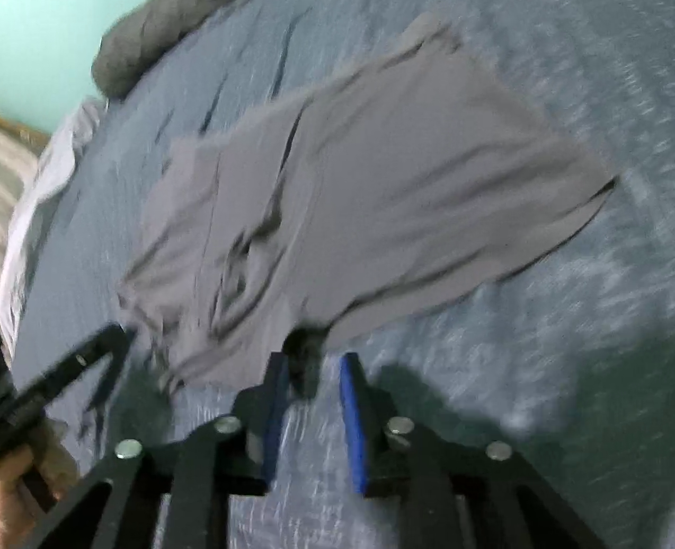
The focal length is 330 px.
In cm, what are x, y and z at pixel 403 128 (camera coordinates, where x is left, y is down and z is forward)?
(-4.2, -9.0, 18.5)

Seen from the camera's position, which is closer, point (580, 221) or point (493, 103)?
point (580, 221)

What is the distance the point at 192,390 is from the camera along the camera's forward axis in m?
0.197

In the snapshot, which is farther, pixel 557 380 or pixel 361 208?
pixel 361 208

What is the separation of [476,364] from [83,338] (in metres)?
0.482

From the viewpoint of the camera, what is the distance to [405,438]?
7.3 cm

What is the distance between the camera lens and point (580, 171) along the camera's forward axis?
119mm

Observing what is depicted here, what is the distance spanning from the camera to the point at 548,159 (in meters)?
0.129

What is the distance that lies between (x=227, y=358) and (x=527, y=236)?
0.178m

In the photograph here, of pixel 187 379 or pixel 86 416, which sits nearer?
pixel 187 379

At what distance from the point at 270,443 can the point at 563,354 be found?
108mm

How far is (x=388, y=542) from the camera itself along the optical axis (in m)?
0.099

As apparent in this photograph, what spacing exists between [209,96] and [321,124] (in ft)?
0.863

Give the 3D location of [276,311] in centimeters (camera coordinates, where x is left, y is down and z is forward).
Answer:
(3.5, 2.1, 18.2)

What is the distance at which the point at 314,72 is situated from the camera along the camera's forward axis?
26.5 cm

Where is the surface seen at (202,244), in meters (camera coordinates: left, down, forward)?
(0.110, -0.025, 0.251)

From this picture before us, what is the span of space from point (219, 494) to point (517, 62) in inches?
10.21

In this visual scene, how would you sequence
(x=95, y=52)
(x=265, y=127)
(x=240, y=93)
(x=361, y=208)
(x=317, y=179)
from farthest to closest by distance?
(x=95, y=52), (x=240, y=93), (x=265, y=127), (x=317, y=179), (x=361, y=208)

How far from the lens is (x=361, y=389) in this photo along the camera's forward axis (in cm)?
9.6

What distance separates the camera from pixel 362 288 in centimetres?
16.1

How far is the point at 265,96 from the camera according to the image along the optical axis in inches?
11.44

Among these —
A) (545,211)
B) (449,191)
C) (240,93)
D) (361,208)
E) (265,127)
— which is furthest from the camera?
(240,93)

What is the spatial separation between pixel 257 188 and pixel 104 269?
308 mm
